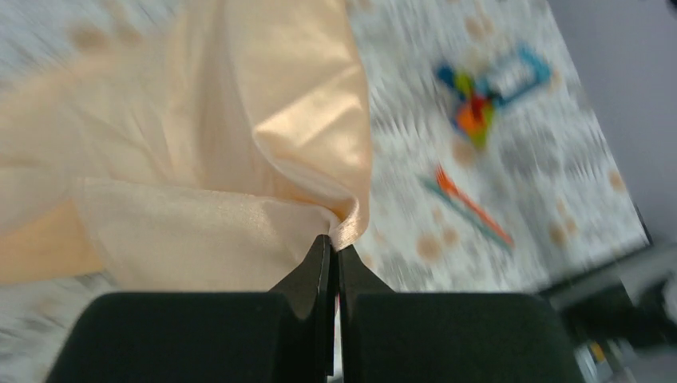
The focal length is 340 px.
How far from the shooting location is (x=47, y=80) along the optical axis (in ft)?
1.226

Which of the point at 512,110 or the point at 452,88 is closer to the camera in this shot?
the point at 452,88

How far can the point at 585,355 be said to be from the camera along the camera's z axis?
21.39 inches

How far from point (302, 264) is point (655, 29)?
0.873m

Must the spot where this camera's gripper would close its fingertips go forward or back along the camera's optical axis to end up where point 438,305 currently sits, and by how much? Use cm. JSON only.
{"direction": "back", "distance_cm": 11.6}

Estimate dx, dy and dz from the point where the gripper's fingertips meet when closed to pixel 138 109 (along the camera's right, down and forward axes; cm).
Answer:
(-21.1, -10.9, 21.1)

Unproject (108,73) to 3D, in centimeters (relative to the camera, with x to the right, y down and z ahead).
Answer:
(-26.4, -13.9, 38.7)

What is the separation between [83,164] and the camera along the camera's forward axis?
1.139 feet

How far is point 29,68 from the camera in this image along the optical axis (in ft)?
1.245

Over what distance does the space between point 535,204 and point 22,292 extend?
704mm

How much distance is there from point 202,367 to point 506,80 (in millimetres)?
697

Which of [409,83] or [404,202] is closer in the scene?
[404,202]

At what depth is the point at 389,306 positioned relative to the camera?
3.3 centimetres

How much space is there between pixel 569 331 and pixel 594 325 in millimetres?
36

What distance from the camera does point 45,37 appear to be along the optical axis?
393mm

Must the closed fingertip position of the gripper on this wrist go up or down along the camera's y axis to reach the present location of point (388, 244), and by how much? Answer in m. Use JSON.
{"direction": "down", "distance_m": 0.050}

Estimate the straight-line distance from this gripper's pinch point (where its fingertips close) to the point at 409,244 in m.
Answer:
0.357

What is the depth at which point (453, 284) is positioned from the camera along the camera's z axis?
0.497m

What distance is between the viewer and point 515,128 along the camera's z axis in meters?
0.625

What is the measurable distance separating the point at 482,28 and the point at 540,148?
258 millimetres

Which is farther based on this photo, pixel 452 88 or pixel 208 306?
pixel 452 88

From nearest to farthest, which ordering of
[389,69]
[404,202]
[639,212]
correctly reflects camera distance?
[404,202] < [389,69] < [639,212]

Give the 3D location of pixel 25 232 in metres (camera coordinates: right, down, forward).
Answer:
(-0.298, 0.035, 0.321)

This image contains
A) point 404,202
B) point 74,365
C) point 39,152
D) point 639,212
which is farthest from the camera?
point 639,212

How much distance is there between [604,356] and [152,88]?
2.503ft

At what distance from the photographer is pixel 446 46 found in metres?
0.616

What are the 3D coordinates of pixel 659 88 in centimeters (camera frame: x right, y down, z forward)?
(61.3, -20.5, 65.2)
